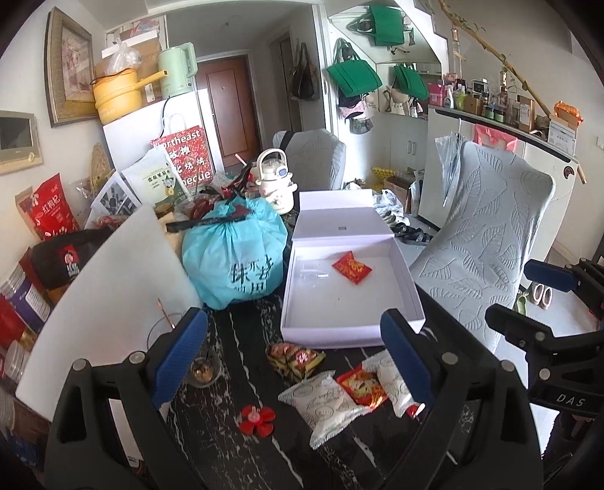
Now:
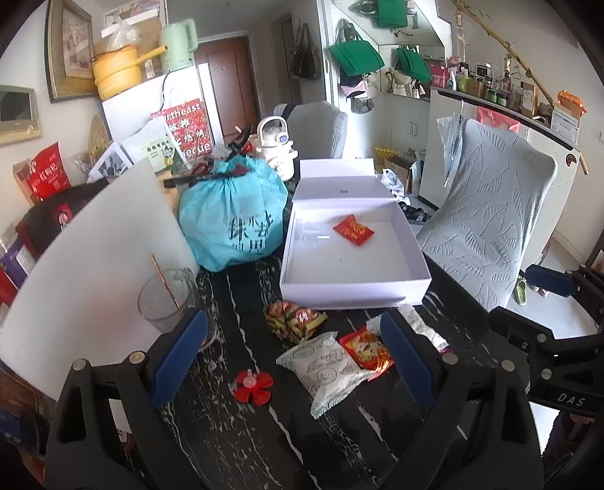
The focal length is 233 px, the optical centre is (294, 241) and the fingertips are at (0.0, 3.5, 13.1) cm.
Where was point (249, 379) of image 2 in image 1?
[253, 414]
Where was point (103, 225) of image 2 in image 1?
[111, 274]
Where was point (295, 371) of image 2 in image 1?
[295, 406]
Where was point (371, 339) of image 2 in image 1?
[366, 377]
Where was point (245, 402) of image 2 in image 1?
[249, 433]
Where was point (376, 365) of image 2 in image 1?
[370, 401]
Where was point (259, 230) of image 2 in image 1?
[260, 274]
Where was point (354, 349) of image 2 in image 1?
[350, 387]
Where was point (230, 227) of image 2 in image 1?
[232, 272]
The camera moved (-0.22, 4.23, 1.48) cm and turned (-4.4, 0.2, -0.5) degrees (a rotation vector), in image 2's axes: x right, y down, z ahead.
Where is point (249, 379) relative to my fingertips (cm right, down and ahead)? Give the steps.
Match in image 1: (253, 414)
Lens distortion: too large to triangulate
Depth ~ 24.6 cm
Right of the camera ~ -5.5 cm
Down from the camera ~ 17.0 cm
From the fingertips = (right, down, depth) - fingertips = (-5.5, 17.0, 24.6) - (0.0, 3.5, 13.1) = (-5.5, 13.5, 11.5) cm
Is that point where the fingertips would close? no
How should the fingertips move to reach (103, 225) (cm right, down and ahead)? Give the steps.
Match in image 1: (111, 274)
Lens distortion: too large to triangulate
Depth ~ 20.4 cm
Right of the camera ~ -22.6 cm
Down from the camera ~ -1.9 cm
From the fingertips = (right, down, depth) - fingertips = (-22.6, -1.9, 20.4) - (0.0, 3.5, 13.1) = (-22.6, -5.4, 7.3) cm
Is that point where the fingertips would close? no
